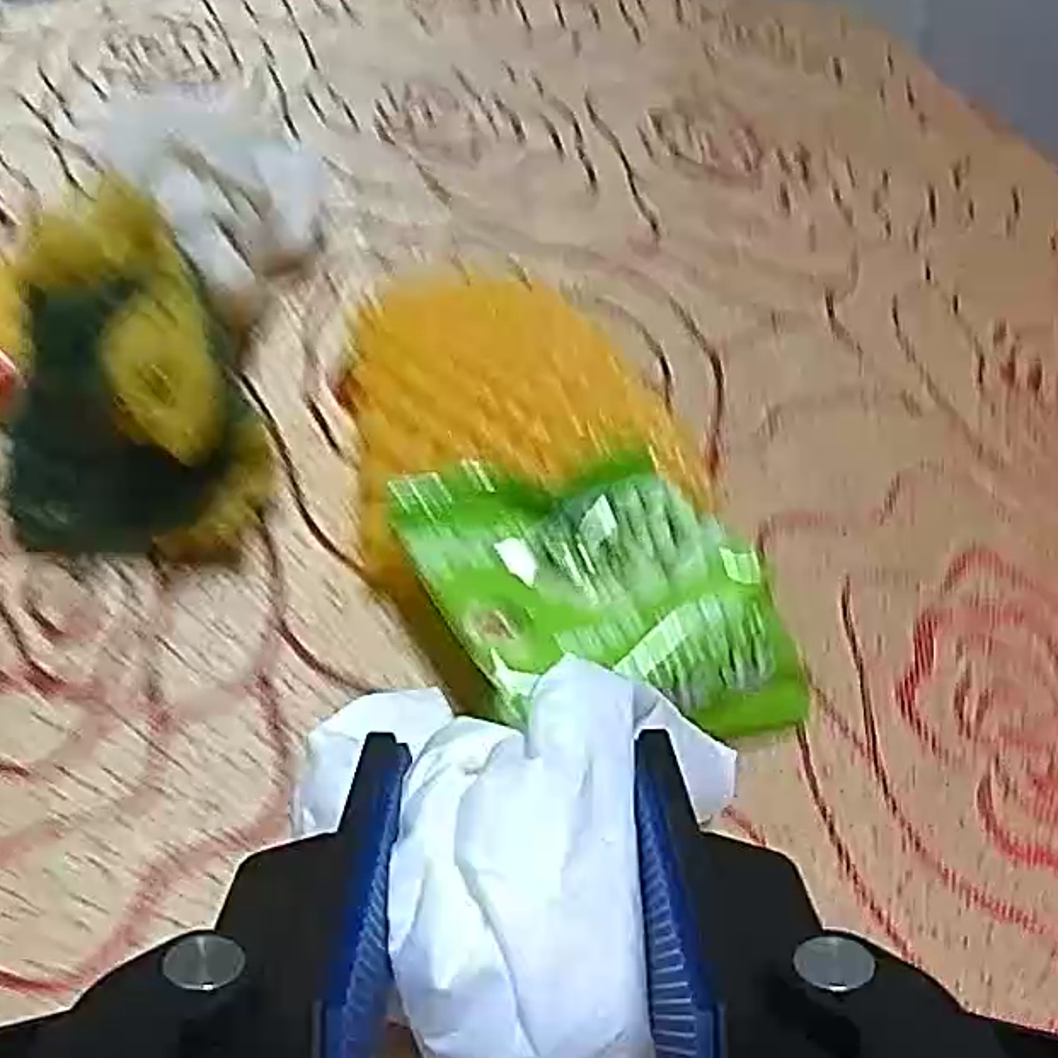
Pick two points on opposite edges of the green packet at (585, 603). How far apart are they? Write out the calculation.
Physical size ≈ 5.2 cm
Edge pixels: (442, 612), (772, 592)
Size in pixels = √((772 − 442)² + (612 − 592)²) = 331 px
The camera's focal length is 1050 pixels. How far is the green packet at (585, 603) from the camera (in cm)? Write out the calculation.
Distance from the camera = focal length × physical size ÷ size in pixels = 1050 × 5.2 ÷ 331 = 16.5 cm
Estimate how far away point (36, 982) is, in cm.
12.9
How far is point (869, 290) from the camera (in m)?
0.283
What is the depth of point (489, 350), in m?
0.217
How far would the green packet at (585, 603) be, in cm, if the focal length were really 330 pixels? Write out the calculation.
Distance from the camera = focal length × physical size ÷ size in pixels = 330 × 5.2 ÷ 331 = 5.2 cm
